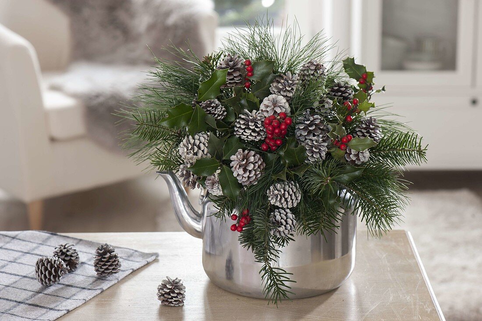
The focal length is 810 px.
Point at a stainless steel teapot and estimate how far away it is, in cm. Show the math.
Position in the image: (241, 264)
Opposite edges: (181, 225), (350, 272)
Size in the image = sqrt((350 - 181)^2 + (272 - 225)^2) = 175 px
Actual size: about 25.7 cm
Distance = focal length * actual size / size in the image = 810 * 25.7 / 175 = 119.0 cm
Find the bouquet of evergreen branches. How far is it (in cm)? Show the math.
Position in the image: (276, 139)
Opposite edges: (143, 88), (404, 190)
Size in the image = sqrt((404 - 143)^2 + (190 - 88)^2) = 280 px
Actual size: about 39.2 cm
Distance = focal length * actual size / size in the image = 810 * 39.2 / 280 = 113.4 cm
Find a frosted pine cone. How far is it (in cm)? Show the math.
Position in the image: (311, 128)
Opposite edges: (295, 128), (329, 127)
Size in the image = sqrt((329 - 295)^2 + (128 - 127)^2) = 34 px
Actual size: about 4.7 cm
Distance = focal length * actual size / size in the image = 810 * 4.7 / 34 = 112.0 cm
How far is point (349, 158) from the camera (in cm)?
111.0
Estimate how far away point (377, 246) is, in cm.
140.4
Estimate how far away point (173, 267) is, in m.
1.316
